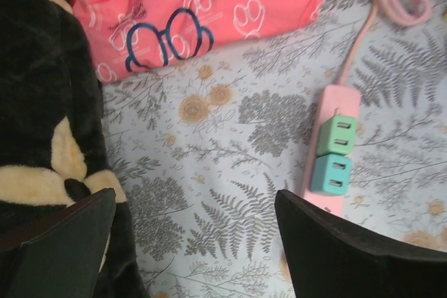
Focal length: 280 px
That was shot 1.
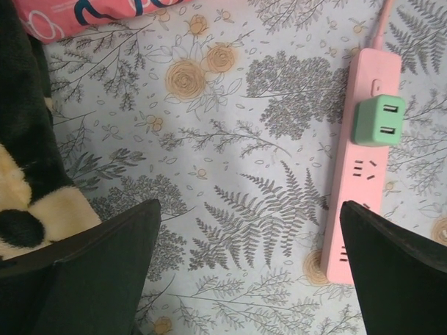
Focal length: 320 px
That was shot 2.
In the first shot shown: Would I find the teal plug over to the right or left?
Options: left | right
right
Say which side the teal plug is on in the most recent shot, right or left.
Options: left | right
right
